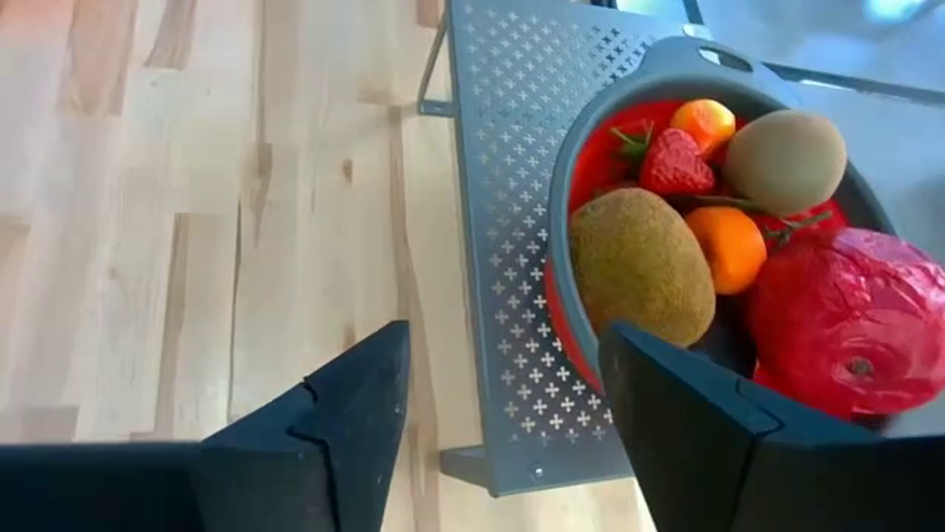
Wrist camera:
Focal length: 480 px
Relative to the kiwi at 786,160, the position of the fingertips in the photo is lower.
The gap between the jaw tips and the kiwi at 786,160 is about 7 in.
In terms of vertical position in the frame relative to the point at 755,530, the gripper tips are further up.
